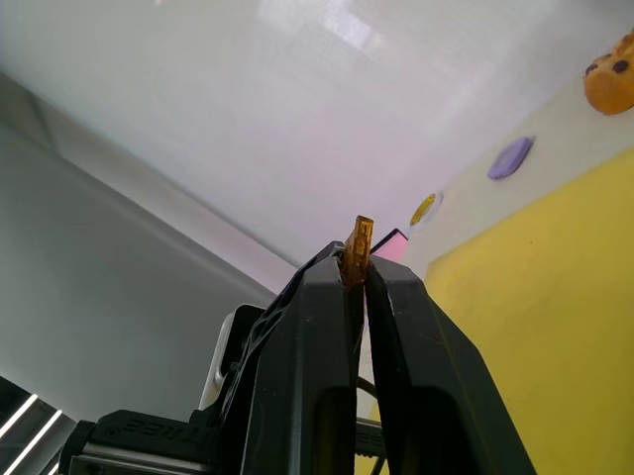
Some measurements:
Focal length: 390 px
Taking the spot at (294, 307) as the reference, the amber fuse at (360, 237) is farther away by 23 mm.
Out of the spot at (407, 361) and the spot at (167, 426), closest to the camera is the spot at (407, 361).
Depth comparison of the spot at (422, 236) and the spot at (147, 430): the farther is the spot at (422, 236).
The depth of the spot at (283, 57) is 779 mm.
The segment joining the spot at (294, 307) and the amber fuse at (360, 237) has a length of 30 mm.
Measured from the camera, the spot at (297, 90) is 813 mm away.
